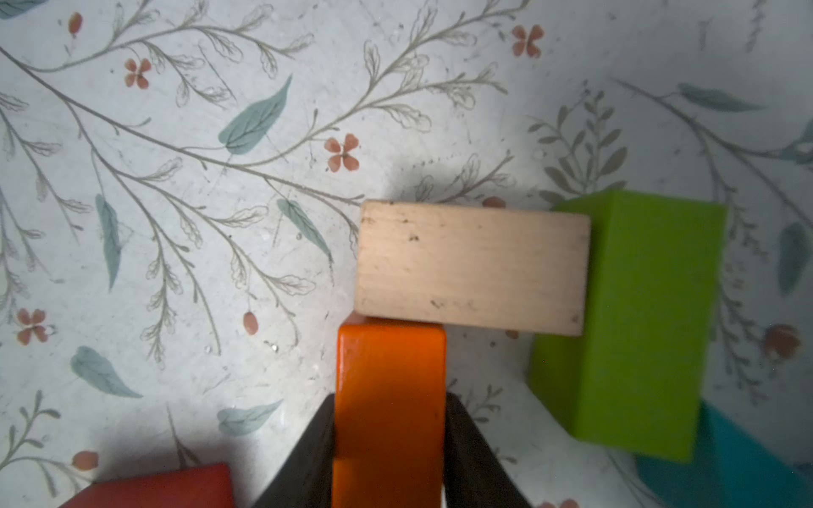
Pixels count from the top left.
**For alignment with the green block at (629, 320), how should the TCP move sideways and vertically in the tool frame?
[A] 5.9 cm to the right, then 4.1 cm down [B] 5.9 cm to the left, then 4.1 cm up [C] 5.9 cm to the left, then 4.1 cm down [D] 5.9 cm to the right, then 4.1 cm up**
D

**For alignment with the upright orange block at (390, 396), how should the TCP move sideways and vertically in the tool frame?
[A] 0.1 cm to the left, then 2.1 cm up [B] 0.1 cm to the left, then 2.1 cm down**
A

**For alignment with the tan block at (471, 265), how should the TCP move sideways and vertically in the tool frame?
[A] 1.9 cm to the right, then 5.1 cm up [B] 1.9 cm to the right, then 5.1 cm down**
A

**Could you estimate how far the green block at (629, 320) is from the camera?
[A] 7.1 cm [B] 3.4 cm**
A

